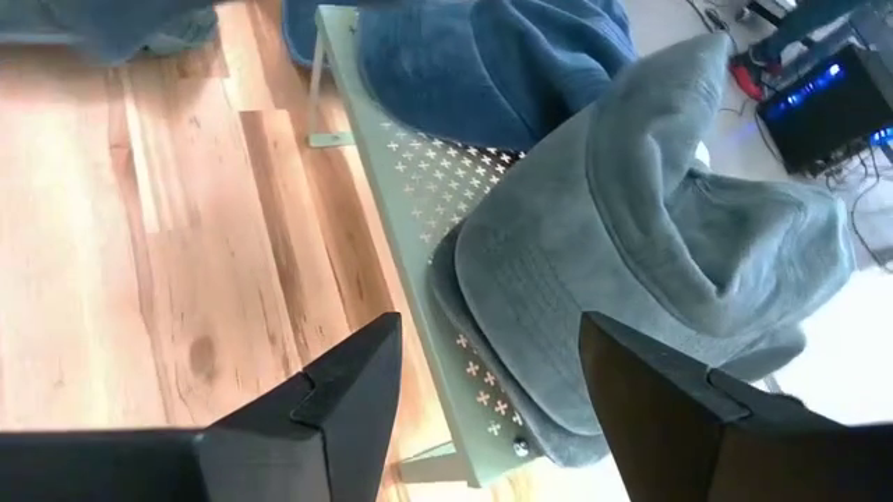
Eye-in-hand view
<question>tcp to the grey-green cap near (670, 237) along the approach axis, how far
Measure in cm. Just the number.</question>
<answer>8.9</answer>
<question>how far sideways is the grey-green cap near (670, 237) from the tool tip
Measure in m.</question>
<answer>0.083 right</answer>
